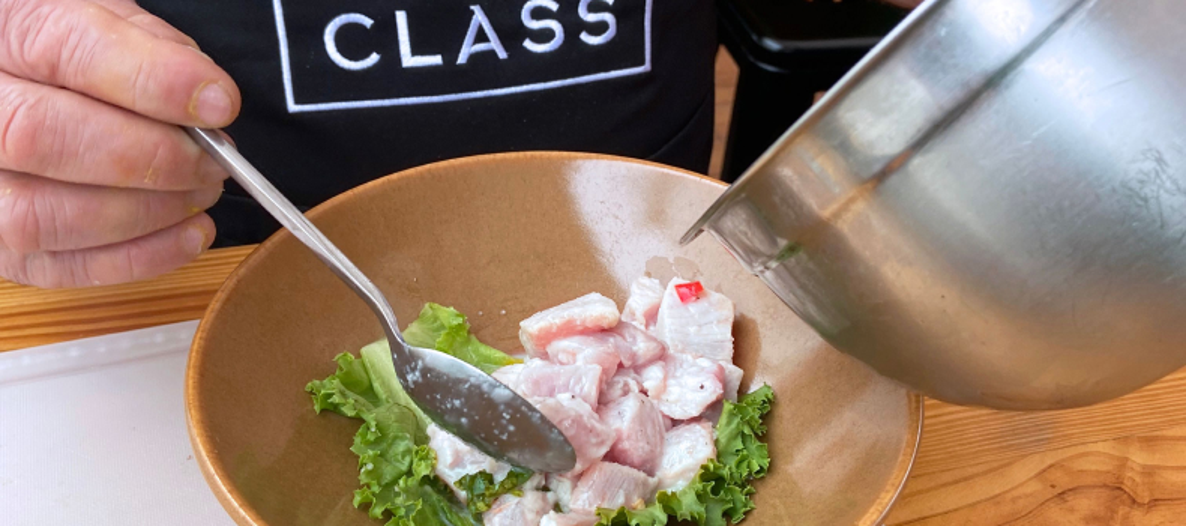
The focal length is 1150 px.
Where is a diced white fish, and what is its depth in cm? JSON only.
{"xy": [568, 322], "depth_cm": 35.6}
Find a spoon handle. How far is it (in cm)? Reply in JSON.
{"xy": [299, 227], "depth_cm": 32.4}
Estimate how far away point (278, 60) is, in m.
0.41
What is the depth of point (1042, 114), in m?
0.22
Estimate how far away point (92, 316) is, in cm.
38.4
